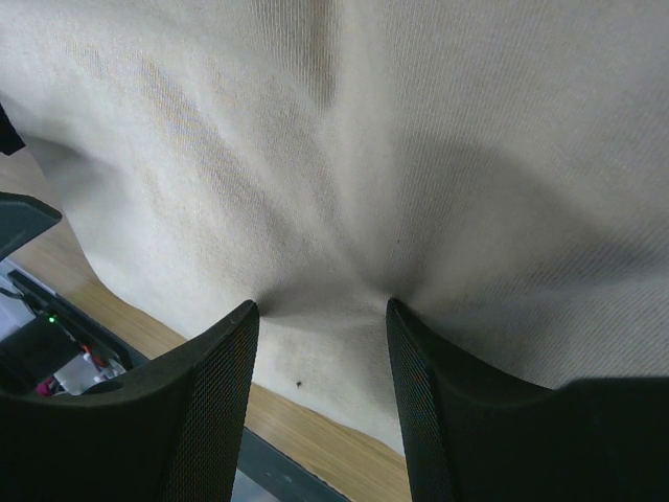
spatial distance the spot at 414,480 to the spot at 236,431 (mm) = 50
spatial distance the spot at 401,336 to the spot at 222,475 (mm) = 59
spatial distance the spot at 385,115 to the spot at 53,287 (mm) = 467
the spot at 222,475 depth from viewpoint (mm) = 102
